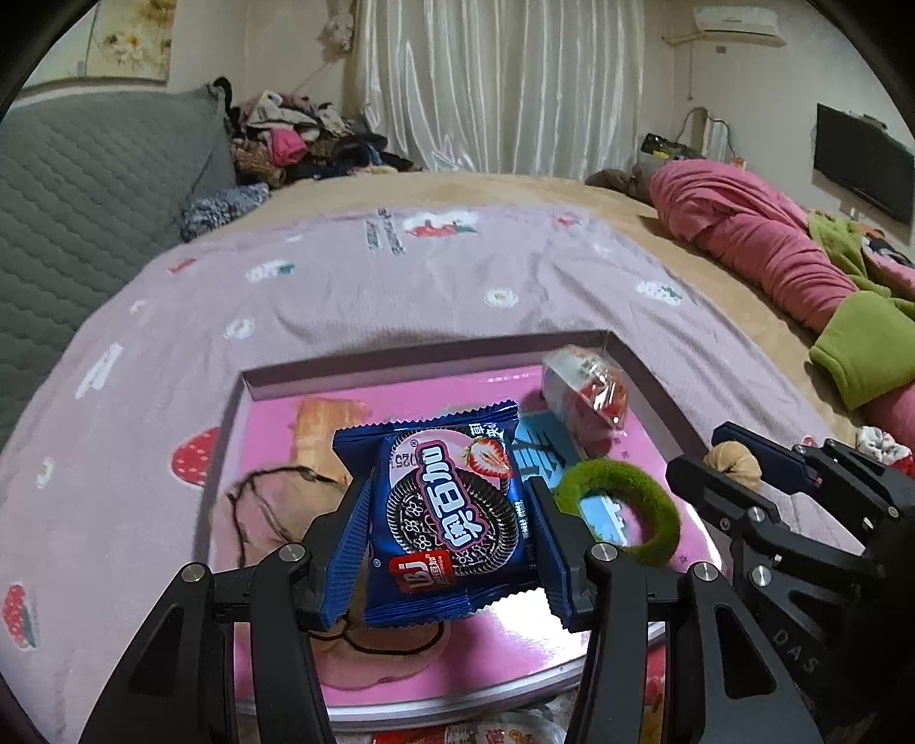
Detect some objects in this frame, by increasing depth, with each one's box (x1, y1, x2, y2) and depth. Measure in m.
green fuzzy ring: [554, 458, 681, 567]; 0.188 m
brown wrapped snack: [291, 397, 370, 487]; 0.204 m
pile of clothes: [213, 78, 420, 189]; 1.098 m

